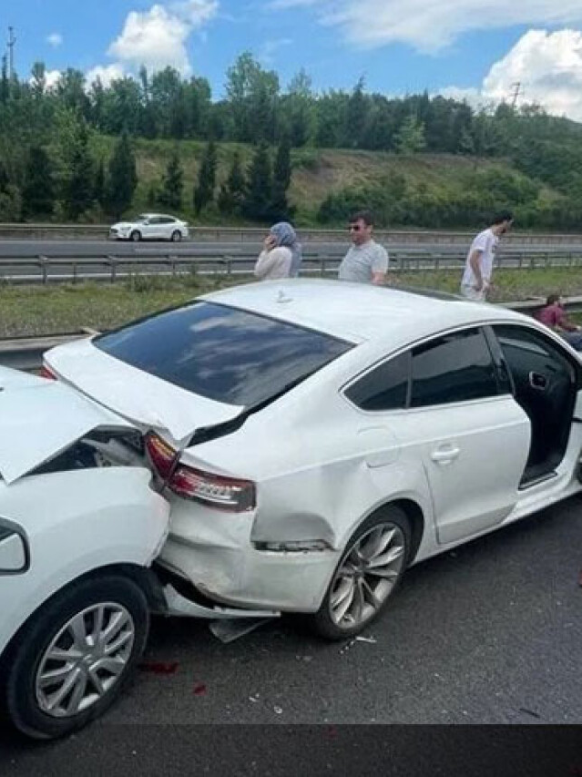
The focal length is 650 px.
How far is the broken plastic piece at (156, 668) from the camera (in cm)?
275.4
